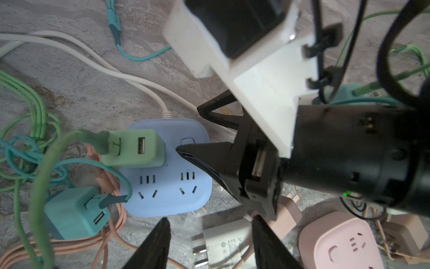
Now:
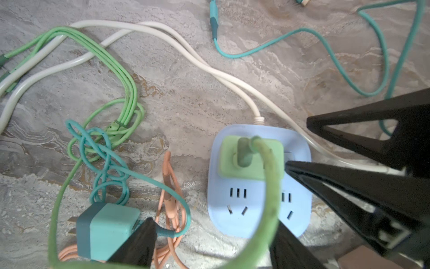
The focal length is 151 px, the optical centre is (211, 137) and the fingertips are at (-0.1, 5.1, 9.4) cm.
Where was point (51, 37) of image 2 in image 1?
out of view
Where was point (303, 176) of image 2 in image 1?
[186, 156]
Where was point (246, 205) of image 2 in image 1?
[155, 188]
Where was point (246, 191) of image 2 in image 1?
[154, 177]
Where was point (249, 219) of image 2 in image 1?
[159, 199]
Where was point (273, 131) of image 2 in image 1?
[176, 121]
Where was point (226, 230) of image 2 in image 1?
[140, 213]
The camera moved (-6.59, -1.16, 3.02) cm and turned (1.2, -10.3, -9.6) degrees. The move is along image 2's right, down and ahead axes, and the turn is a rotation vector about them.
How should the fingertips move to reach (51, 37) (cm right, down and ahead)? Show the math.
Match in image 1: out of view, so can't triangulate
Depth ≈ 17.8 cm
Right of the camera ≈ -18.8 cm
Down from the camera ≈ -11.1 cm
From the fingertips = (right, down, depth) - fingertips = (-18.8, -11.1, 17.8) - (-0.1, 5.1, 9.4) = (-18.7, -16.2, 8.4) cm
Would closing now pinch that exact spot? no
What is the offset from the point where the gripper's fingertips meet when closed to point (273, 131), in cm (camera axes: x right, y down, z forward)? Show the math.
Match in image 1: (176, 121)
Lens distortion: small
Corrected for the turn = (176, 121) rotated by (-1.2, 10.3, 9.6) degrees = (206, 121)
Parallax in x = 206 - 273 = -67 px
Pixels from centre = 206 - 211 = -5 px
Depth = (focal length · move right - pixels from centre · move ahead) / parallax = (151 · (-6.59) - (-5) · 3.02) / (-67) = (-995.09 - (-15.1)) / (-67) = -979.99 / (-67) = 14.6 cm
Right of the camera = (x - centre x) · depth / focal length = (273 - 211) · 14.6 / 151 = 6.0 cm
Down from the camera = (y - centre y) · depth / focal length = (131 - 137) · 14.6 / 151 = -0.6 cm
From the fingertips = (right, down, depth) - fingertips = (6.0, -0.6, 14.6) - (-0.1, 5.1, 9.4) = (6.1, -5.7, 5.2) cm
Would closing now pinch that exact spot? no
